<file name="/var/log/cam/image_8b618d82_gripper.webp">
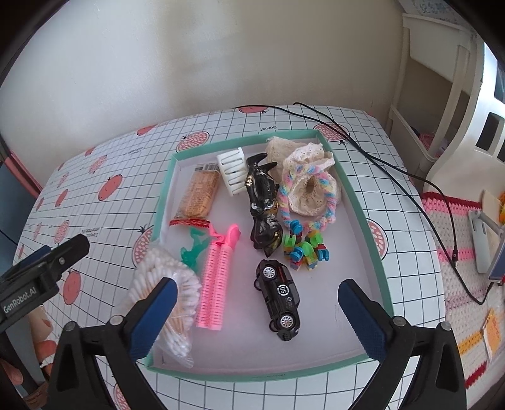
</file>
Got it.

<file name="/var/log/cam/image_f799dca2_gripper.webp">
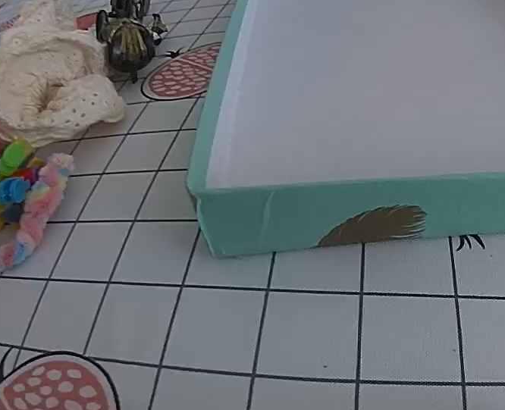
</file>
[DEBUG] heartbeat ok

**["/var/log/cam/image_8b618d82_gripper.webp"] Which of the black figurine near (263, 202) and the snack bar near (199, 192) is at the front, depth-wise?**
the black figurine

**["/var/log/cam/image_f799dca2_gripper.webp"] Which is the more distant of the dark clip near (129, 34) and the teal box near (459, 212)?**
the dark clip

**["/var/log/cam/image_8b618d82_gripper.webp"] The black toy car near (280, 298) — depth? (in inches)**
5.8 inches

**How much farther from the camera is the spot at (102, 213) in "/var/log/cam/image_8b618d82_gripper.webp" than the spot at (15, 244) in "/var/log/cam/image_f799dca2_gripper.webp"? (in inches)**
4.2 inches

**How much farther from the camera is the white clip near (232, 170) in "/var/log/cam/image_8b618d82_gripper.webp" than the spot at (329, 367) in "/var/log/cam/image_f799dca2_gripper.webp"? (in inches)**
3.6 inches

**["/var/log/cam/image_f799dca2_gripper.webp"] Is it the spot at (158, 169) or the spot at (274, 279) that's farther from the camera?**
the spot at (158, 169)

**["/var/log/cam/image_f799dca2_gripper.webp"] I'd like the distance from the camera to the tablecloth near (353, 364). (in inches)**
4.8 inches

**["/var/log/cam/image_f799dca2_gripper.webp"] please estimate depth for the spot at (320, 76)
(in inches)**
9.1 inches

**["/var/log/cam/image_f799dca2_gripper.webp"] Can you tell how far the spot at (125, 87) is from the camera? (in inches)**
10.7 inches

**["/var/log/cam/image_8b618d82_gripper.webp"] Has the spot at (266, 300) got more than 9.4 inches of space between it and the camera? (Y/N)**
N

